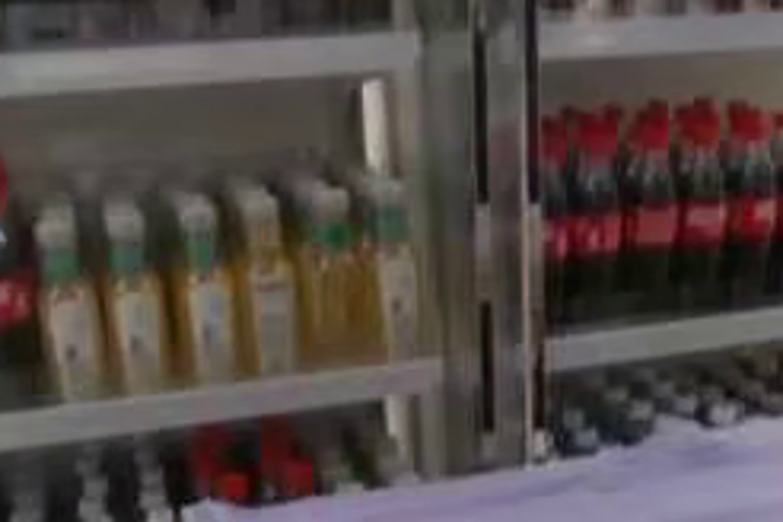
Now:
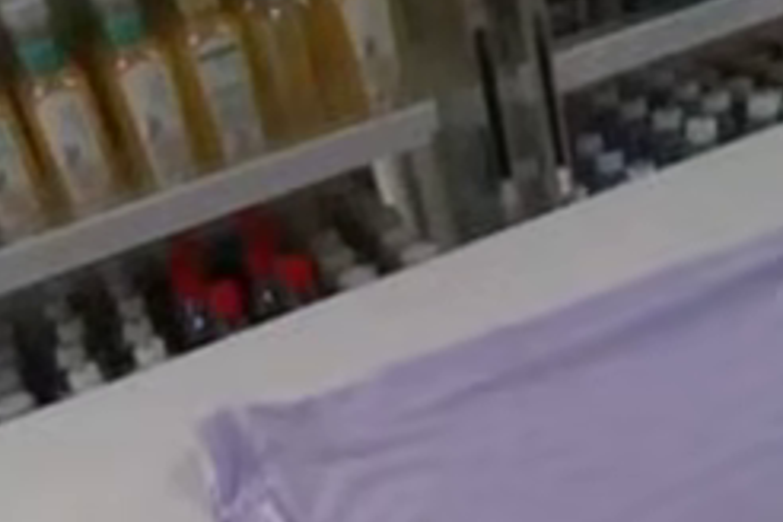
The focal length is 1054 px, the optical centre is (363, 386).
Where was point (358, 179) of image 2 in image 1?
[369, 410]
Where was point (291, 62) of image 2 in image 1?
[330, 304]
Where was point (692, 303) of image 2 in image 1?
out of view
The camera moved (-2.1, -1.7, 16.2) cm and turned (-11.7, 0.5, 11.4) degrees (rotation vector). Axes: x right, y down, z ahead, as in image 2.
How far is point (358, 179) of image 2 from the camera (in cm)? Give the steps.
Same point in image 1: (369, 410)
Lens distortion: small
Without the rotation = (369, 410) rotated by (11.7, -0.5, -11.4) degrees = (343, 193)
Parallax in x = 343 - 358 = -15 px
Pixels from centre = 343 - 363 = -20 px
Depth = (focal length × move right - pixels from centre × move ahead) / parallax = (1054 × (-2.1) - (-20) × 16.2) / (-15) = (-2213.4 - (-324)) / (-15) = -1889.4 / (-15) = 126.0 cm
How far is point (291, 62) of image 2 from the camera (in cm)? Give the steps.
Same point in image 1: (330, 304)
Lens distortion: small
Without the rotation = (330, 304) rotated by (11.7, -0.5, -11.4) degrees = (281, 92)
Parallax in y = 92 - 62 = 30 px
Pixels from centre = 92 - 386 = -294 px
Depth = (focal length × move down - pixels from centre × move ahead) / parallax = (1054 × (-1.7) - (-294) × 16.2) / 30 = (-1791.8 - (-4762.8)) / 30 = 2971 / 30 = 99.0 cm
